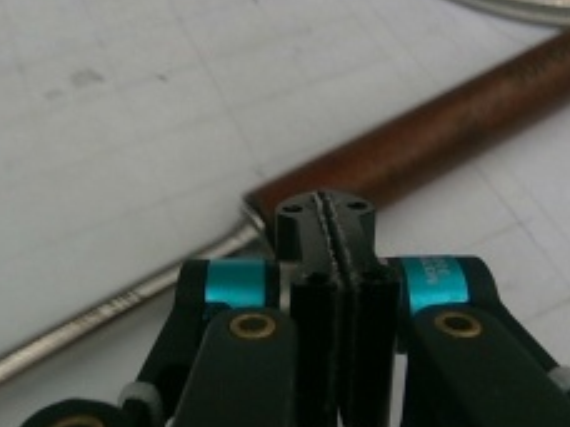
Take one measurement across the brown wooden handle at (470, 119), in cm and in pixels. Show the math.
True size ≈ 1.5 cm
Edge pixels: (455, 90), (483, 145)
Apparent size = √((483 − 455)² + (145 − 90)²) = 62 px
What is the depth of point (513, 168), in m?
0.13
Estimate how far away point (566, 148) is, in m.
0.13
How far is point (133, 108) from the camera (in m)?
0.14
